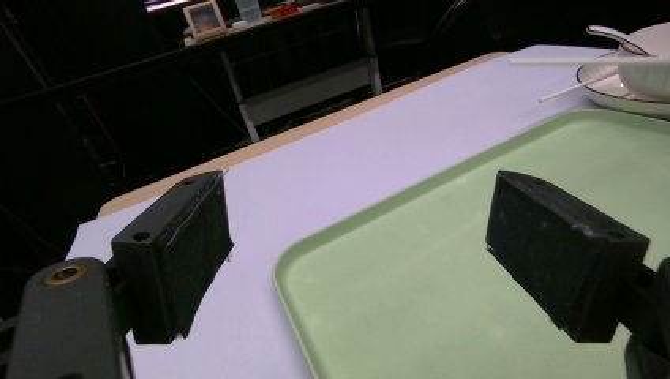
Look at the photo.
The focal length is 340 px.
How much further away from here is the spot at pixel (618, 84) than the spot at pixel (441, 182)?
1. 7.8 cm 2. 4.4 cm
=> 1. 7.8 cm
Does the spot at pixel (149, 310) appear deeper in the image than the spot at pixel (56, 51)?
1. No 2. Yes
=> 1. No
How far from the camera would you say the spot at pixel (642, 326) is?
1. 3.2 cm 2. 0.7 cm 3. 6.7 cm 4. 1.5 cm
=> 3. 6.7 cm
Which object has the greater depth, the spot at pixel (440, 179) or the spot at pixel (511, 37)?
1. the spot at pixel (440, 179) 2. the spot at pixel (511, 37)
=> 2. the spot at pixel (511, 37)
